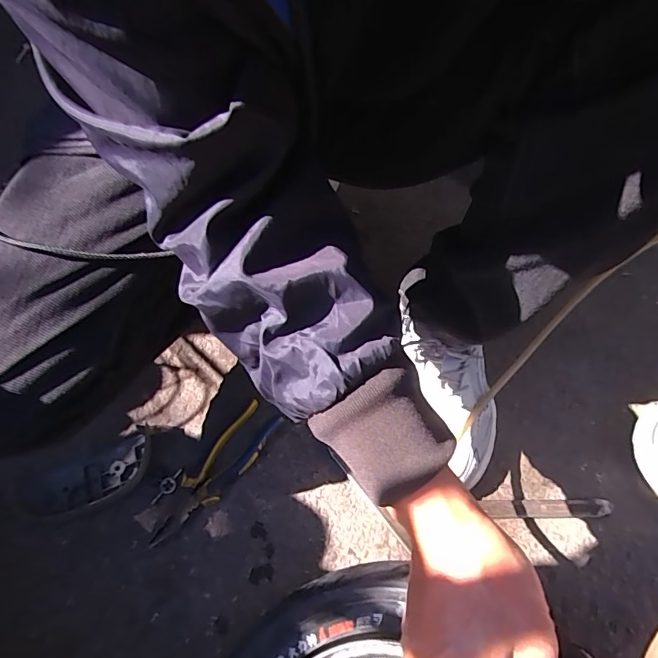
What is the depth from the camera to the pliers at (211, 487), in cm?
52.8
